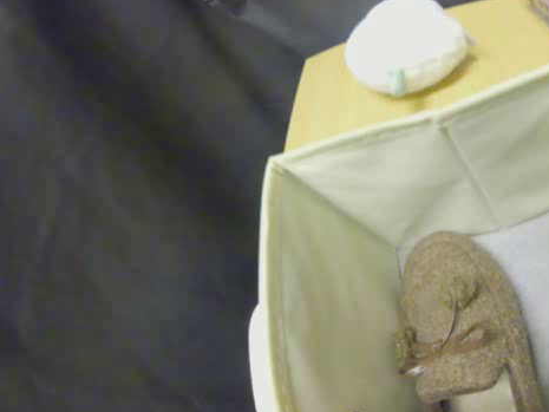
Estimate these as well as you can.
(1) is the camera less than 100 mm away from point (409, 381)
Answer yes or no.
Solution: no
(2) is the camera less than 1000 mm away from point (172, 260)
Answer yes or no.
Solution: yes
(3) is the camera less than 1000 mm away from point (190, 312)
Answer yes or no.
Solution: yes
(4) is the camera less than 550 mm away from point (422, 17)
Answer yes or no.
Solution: yes
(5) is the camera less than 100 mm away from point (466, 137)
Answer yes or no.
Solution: no
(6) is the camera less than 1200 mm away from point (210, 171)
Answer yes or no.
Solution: yes
